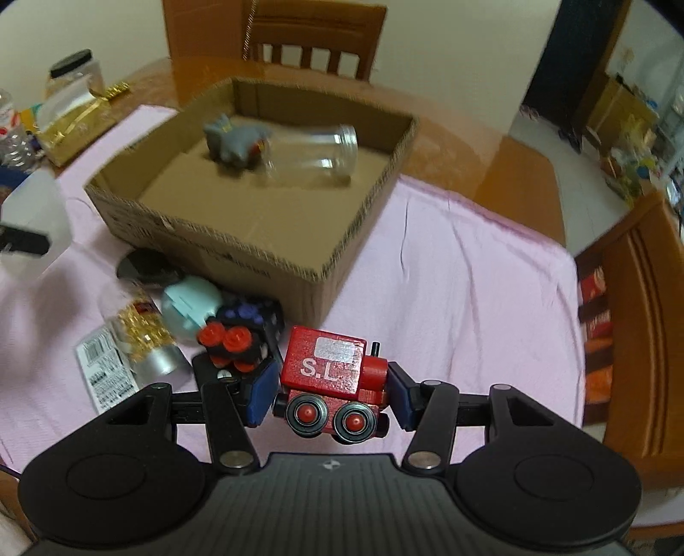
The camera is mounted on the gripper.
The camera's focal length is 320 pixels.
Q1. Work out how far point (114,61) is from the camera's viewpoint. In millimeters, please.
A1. 852

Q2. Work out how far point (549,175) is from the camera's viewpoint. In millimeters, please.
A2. 418

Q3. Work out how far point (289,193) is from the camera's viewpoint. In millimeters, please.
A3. 302

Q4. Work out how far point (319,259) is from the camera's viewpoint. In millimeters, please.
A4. 266

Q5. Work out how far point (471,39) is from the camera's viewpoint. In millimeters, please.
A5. 1255

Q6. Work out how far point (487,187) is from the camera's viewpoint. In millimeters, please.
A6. 370

